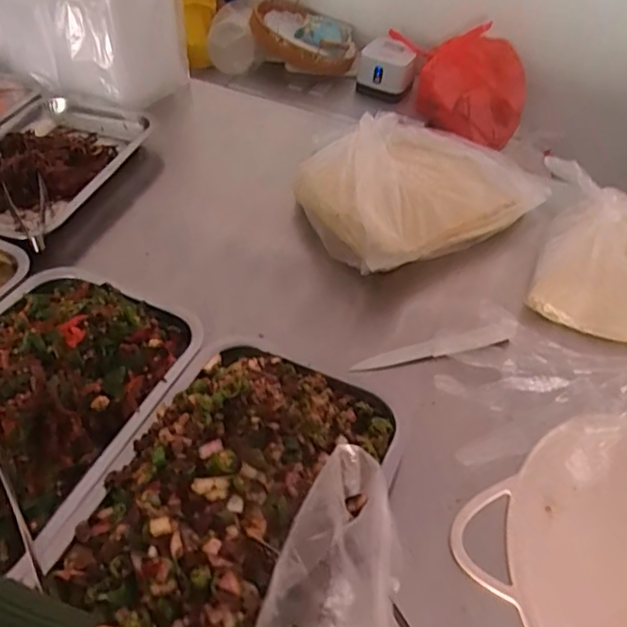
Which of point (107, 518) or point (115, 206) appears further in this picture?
point (115, 206)

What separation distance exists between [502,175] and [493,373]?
1.095 feet

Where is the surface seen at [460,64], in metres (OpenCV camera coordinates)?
(0.347, -0.587, 1.346)

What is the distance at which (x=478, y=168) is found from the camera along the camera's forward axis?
30.96 inches

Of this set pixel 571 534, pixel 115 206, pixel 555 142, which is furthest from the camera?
pixel 555 142

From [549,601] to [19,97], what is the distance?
862 millimetres

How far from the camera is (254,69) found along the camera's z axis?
1370mm

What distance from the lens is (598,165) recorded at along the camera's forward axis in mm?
1909

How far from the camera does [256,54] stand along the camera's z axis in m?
1.374

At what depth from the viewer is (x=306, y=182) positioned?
77.3 centimetres

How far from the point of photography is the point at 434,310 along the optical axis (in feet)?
2.129

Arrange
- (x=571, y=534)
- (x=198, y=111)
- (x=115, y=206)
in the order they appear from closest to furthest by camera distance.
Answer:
(x=571, y=534) → (x=115, y=206) → (x=198, y=111)

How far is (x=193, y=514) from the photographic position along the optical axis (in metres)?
0.413

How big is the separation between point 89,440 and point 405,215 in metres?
0.418

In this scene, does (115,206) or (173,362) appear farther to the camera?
(115,206)

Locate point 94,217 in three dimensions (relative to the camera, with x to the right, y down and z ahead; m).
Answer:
(-0.275, -0.120, 0.717)

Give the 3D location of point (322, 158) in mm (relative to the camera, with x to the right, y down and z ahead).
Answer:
(12, -207, 764)

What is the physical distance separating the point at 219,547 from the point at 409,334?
0.320 metres

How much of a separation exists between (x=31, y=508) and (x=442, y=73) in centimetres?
126.9

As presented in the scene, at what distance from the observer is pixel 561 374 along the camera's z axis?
0.563 m

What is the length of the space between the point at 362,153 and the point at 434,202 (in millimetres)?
117

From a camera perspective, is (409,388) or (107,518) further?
(409,388)

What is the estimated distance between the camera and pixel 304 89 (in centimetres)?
137.2
